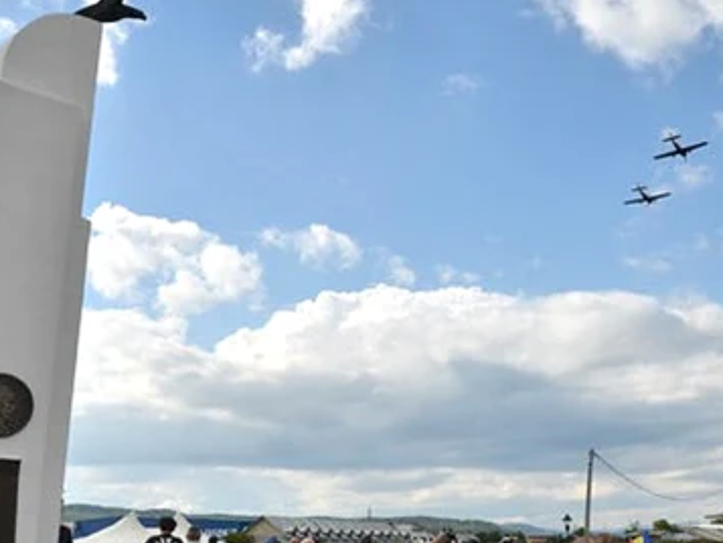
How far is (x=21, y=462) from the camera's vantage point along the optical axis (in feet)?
38.3

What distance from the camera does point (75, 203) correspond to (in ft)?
41.4

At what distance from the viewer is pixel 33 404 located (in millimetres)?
11815

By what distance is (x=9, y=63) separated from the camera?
12478 millimetres

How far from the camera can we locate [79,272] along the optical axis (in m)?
12.6

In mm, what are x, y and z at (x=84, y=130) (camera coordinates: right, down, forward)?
(-3181, -1636, 12801)

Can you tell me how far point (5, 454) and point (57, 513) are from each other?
2.95 ft

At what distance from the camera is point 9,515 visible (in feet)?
37.8

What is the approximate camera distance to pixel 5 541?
1146 centimetres

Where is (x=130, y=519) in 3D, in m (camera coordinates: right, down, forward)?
(-6.65, 7.25, 32.13)

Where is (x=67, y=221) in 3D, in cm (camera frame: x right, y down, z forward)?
(-328, -56, 1250)

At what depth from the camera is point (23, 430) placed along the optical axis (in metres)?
11.7

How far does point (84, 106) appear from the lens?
42.5ft
